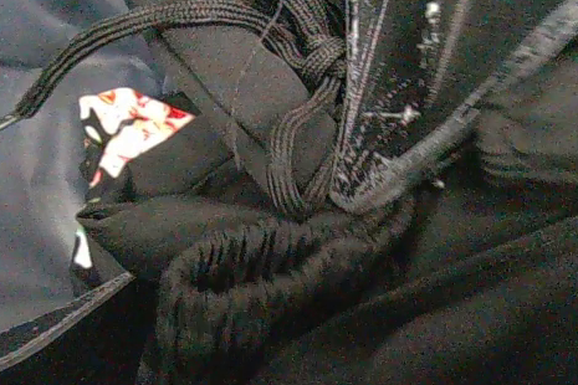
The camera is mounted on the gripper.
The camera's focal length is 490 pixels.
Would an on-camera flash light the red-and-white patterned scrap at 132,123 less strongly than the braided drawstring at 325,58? yes
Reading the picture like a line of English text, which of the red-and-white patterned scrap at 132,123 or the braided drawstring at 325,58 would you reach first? the red-and-white patterned scrap
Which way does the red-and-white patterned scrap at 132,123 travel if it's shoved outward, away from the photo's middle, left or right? left
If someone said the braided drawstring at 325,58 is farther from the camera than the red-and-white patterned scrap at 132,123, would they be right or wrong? wrong
